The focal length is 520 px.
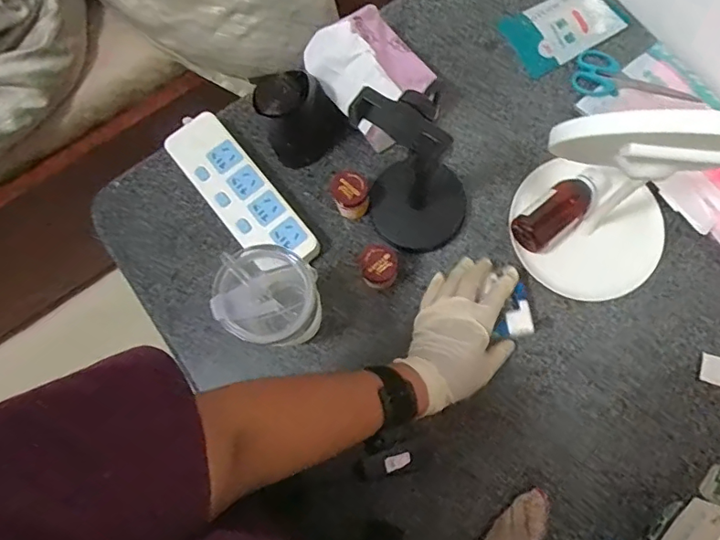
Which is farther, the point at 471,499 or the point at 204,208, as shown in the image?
the point at 204,208

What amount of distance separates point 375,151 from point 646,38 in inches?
14.98

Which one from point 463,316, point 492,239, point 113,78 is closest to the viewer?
point 463,316

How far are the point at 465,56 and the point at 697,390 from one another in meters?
0.475

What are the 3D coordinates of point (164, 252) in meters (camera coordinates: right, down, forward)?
(-0.229, -0.020, 0.621)

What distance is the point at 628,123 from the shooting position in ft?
1.218

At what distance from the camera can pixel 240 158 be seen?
0.606 meters

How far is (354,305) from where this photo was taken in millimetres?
584

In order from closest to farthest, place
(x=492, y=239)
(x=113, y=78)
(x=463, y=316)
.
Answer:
(x=463, y=316)
(x=492, y=239)
(x=113, y=78)

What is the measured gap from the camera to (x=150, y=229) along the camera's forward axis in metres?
0.622

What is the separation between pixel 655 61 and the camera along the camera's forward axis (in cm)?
63.9

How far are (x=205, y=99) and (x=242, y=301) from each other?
704mm

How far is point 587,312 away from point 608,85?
283 mm

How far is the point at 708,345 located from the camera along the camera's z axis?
55.6cm

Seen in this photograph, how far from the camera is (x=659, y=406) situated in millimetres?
541

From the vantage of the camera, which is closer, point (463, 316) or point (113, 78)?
point (463, 316)

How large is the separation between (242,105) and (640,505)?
0.643m

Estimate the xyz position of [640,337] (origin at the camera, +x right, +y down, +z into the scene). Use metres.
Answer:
(0.308, 0.074, 0.563)

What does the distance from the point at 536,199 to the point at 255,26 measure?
0.612m

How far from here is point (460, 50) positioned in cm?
66.1

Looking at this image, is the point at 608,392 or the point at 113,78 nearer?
the point at 608,392

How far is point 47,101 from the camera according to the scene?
2.885 feet

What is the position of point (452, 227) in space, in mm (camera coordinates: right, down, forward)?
(107, -50, 598)
